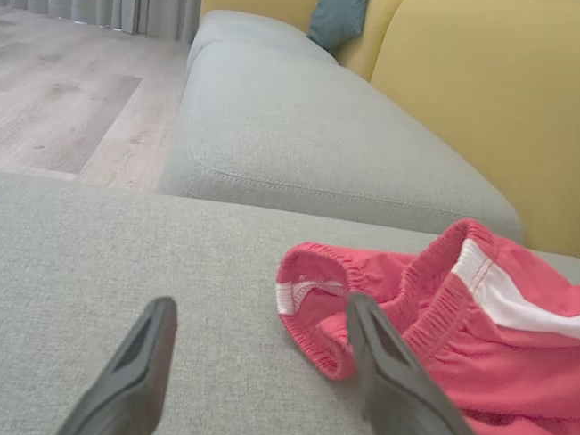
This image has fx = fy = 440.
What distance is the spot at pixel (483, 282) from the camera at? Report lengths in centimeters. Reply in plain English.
Looking through the camera, the spot at pixel (483, 282) is about 20.9 cm away.

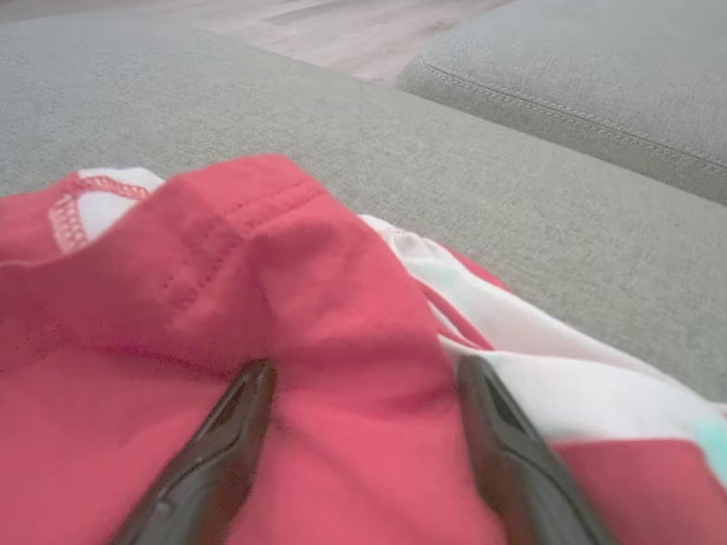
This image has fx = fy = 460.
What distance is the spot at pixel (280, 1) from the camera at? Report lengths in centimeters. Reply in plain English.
Looking through the camera, the spot at pixel (280, 1) is about 186.5 cm away.

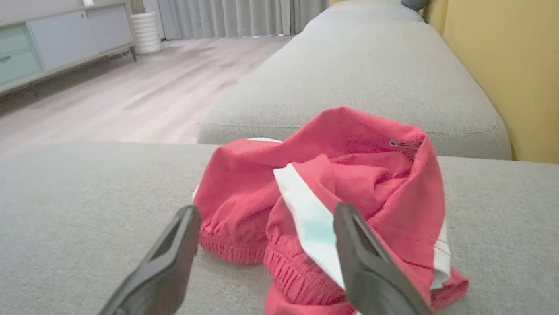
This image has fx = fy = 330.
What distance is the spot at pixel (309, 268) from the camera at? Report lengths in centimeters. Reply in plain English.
Looking through the camera, the spot at pixel (309, 268) is about 16.5 cm away.

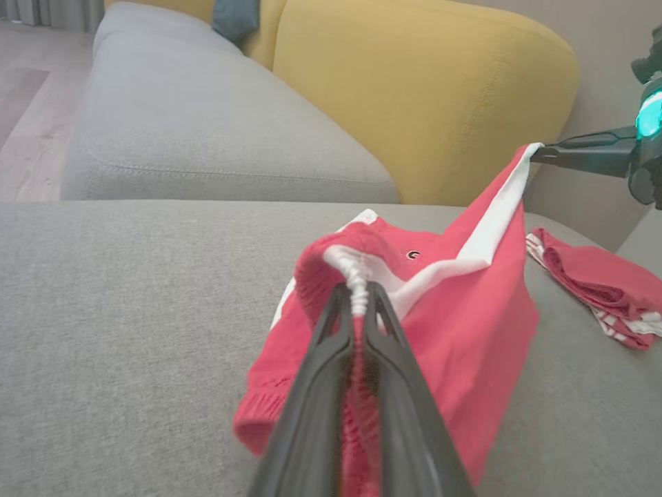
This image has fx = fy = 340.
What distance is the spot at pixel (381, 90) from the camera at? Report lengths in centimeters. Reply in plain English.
Looking through the camera, the spot at pixel (381, 90) is about 80.1 cm away.

